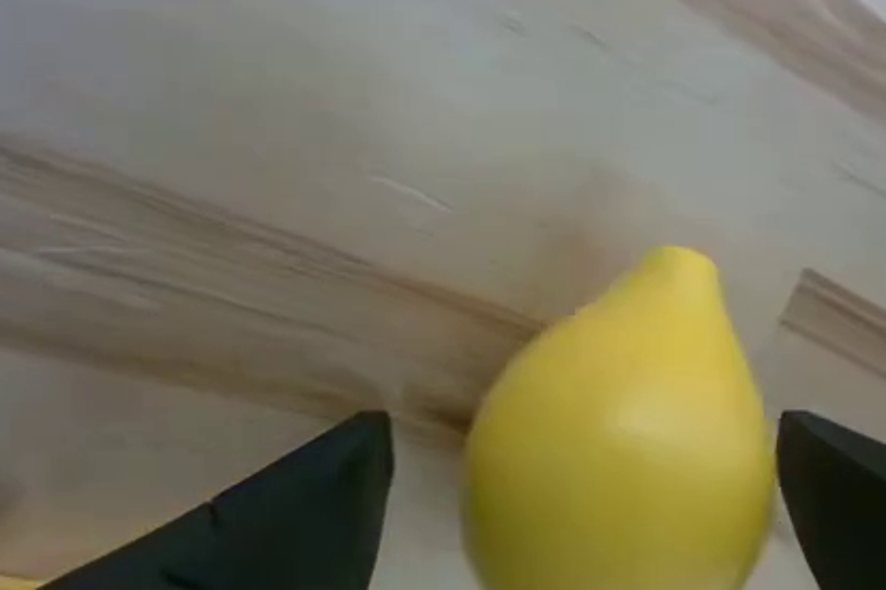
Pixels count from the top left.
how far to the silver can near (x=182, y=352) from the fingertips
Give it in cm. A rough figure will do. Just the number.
not in this picture
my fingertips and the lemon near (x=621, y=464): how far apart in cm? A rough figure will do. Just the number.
2
